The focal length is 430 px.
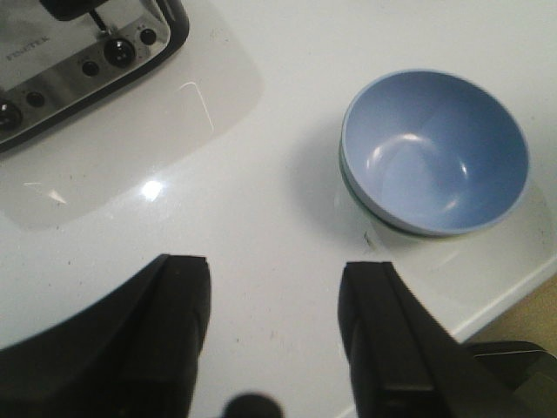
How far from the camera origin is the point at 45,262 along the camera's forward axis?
37.5cm

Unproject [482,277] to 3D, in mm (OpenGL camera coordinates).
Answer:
(159, -68, -336)

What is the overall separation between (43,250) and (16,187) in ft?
0.239

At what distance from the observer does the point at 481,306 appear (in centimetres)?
32.8

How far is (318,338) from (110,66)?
301 mm

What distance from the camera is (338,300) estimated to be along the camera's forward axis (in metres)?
0.119

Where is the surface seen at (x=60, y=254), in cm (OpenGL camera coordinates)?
(-19.2, -5.7, -37.7)

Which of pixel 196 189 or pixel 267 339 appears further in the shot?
pixel 196 189

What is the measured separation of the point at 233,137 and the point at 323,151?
0.086 meters

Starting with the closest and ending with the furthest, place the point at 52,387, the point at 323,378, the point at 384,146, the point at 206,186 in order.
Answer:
the point at 52,387
the point at 323,378
the point at 384,146
the point at 206,186

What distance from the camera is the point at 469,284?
0.335m

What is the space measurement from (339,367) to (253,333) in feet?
0.230

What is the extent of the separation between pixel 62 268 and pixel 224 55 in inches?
9.99

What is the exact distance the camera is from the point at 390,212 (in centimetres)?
27.6

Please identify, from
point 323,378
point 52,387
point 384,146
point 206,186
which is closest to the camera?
point 52,387

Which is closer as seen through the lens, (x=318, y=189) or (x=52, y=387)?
(x=52, y=387)

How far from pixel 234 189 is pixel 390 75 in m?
0.162

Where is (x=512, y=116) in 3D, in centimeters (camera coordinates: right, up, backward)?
(17.1, 5.4, -31.5)

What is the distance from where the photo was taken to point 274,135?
1.310 feet

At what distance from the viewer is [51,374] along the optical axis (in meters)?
0.066

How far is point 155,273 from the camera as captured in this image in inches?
4.03

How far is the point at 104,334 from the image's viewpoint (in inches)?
3.03

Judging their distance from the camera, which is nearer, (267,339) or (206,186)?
(267,339)
